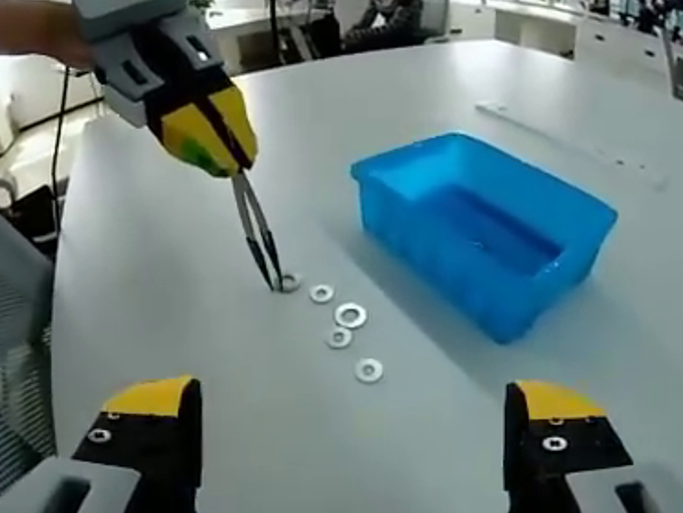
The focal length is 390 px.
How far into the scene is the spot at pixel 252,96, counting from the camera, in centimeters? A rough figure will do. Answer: 62 cm
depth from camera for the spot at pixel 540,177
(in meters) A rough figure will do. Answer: 0.26 m
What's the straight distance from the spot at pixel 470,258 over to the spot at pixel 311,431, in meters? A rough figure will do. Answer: 0.13 m
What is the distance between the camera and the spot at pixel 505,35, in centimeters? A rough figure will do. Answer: 260 cm
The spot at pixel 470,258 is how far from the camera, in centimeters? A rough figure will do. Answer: 21 cm
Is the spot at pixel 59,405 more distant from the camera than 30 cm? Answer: No
